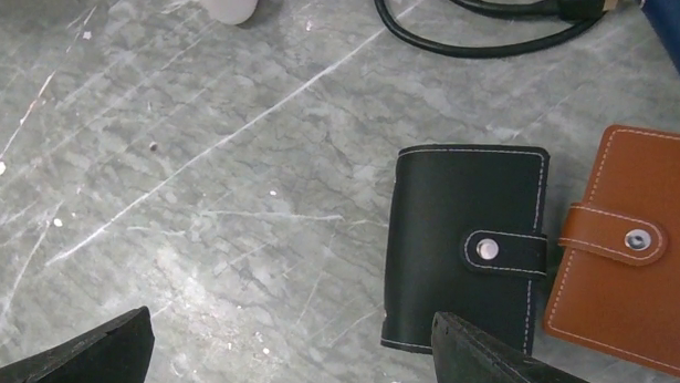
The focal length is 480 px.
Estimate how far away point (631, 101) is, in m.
0.238
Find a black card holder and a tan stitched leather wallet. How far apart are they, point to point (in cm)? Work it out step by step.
Black card holder: pixel (466, 245), depth ≈ 22.5 cm
Tan stitched leather wallet: pixel (665, 231), depth ≈ 20.9 cm
Difference in the image plane ≈ 8.3 cm
Depth difference = 22.5 − 20.9 = 1.6 cm
Straight-line distance = √(difference in the image plane² + depth difference²) = √(8.3² + 1.6²) = 8.5 cm
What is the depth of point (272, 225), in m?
0.296
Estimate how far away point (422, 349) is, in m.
0.232
